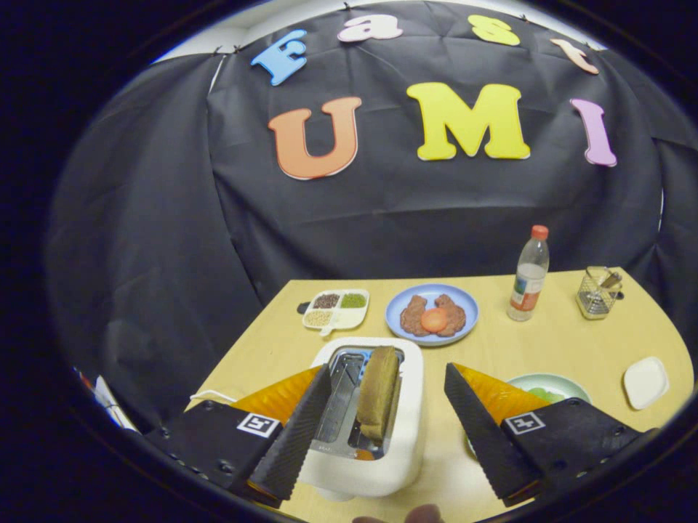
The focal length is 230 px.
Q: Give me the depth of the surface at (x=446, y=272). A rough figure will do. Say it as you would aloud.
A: Seventy-four centimetres.
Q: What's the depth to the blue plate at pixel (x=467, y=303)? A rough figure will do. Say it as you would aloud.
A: Forty-eight centimetres.
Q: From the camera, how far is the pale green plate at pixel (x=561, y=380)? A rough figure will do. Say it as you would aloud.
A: Nineteen centimetres.
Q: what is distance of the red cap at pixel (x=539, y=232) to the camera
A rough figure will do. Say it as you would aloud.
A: Thirty-one centimetres.
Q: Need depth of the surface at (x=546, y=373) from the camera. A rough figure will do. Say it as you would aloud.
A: Twenty-two centimetres.
